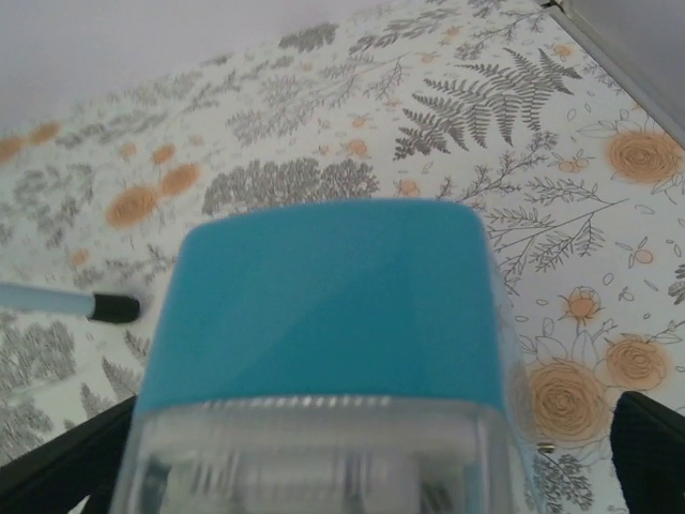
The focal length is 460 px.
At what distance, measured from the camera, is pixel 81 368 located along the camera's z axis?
29.3cm

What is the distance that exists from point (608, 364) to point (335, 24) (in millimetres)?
382

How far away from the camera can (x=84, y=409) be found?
0.909 ft

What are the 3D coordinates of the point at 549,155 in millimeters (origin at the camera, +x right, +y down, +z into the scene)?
(140, -68, 299)

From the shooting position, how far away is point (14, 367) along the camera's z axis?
1.003 feet

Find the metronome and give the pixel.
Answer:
[331, 311]

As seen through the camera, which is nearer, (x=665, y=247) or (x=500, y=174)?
(x=665, y=247)

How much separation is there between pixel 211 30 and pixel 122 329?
0.286m

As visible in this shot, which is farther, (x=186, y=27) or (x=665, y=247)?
(x=186, y=27)

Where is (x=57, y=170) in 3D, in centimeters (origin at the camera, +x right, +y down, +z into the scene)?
(-24.1, -7.3, 41.0)

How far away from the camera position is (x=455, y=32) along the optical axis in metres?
0.394

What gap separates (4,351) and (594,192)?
393 millimetres

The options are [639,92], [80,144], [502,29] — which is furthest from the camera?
[80,144]

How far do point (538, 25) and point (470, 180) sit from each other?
180 millimetres

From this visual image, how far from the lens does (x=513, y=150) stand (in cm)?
30.8

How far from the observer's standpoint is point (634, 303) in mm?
233

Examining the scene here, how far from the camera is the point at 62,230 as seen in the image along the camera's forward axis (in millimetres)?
366

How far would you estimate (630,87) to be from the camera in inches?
12.45
